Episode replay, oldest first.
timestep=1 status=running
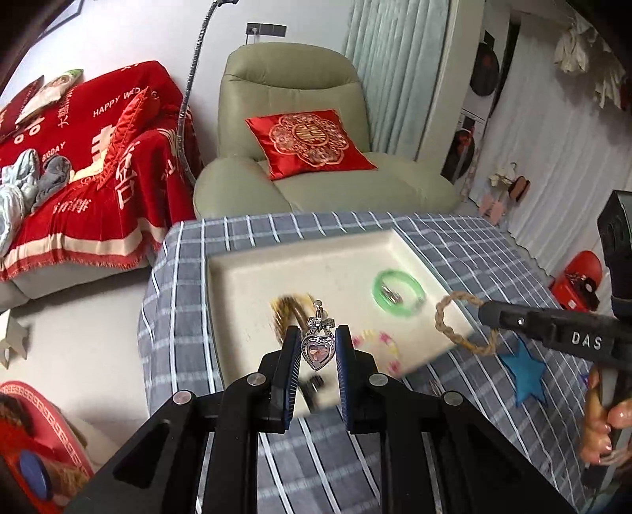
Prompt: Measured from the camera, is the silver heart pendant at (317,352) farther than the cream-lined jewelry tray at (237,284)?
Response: No

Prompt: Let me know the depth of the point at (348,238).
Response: About 360mm

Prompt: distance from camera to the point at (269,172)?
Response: About 825mm

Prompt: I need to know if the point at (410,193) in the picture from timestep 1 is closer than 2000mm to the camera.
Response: Yes

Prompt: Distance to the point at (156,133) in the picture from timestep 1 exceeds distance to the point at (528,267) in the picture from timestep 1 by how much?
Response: About 130mm

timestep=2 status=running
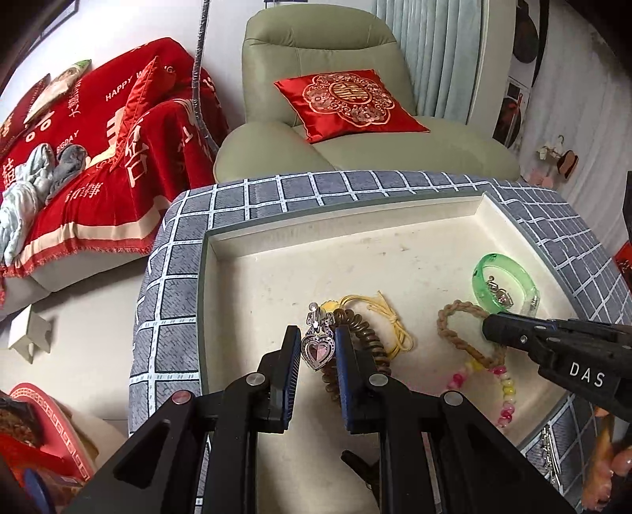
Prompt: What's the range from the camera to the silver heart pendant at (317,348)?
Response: About 129mm

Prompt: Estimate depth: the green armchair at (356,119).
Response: About 624mm

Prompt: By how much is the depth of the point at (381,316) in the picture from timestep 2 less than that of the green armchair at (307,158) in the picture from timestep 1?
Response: 635mm

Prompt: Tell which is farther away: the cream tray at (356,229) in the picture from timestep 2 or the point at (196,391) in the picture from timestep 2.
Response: The cream tray at (356,229) in the picture from timestep 2

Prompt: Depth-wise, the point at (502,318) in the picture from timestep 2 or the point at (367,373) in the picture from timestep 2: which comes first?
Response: The point at (367,373) in the picture from timestep 2

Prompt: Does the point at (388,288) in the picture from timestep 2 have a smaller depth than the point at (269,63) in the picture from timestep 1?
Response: Yes

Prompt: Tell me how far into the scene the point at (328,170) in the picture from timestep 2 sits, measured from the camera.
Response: About 472mm

